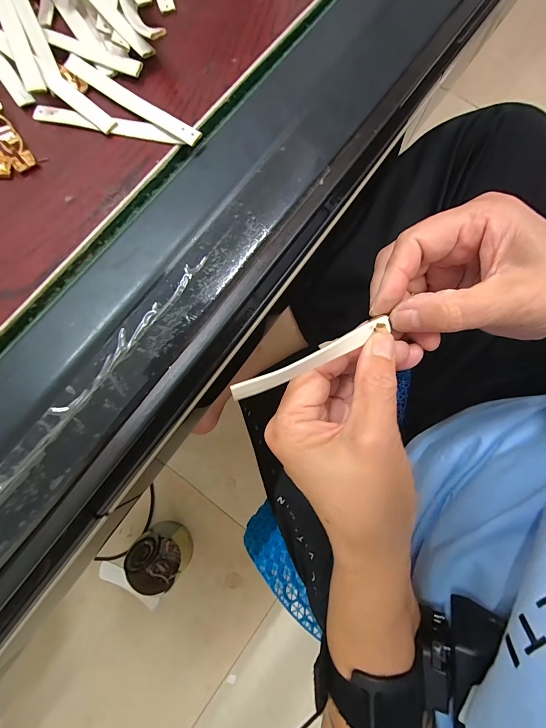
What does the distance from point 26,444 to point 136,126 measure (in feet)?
0.61

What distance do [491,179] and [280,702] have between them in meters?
1.11

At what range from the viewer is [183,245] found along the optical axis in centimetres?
17.9

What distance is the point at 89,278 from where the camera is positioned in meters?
0.17

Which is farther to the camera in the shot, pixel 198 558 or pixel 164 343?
pixel 198 558

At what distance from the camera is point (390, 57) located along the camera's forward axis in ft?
0.73

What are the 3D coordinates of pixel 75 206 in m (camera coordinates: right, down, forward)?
(-0.111, -0.089, 0.181)

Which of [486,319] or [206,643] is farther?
[206,643]

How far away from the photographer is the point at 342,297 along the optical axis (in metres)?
0.32

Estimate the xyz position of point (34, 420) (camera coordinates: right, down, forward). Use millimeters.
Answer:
(-117, 28, 157)

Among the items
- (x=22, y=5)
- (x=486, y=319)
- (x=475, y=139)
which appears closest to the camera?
(x=486, y=319)

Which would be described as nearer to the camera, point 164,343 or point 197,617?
point 164,343

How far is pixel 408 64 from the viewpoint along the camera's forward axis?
0.22 metres

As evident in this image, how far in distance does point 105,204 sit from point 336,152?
0.481 ft

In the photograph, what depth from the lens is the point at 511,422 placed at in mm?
262

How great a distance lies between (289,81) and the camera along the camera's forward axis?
0.20m

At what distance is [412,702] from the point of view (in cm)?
15.6

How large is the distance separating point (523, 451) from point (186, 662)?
3.034 feet

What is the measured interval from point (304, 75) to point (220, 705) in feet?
3.82

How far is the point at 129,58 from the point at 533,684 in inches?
14.52

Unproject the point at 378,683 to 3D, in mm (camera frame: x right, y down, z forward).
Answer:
(51, 154, 154)

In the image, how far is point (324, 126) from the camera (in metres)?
0.21

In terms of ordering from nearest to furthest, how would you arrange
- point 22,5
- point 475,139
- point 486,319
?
point 486,319 < point 22,5 < point 475,139
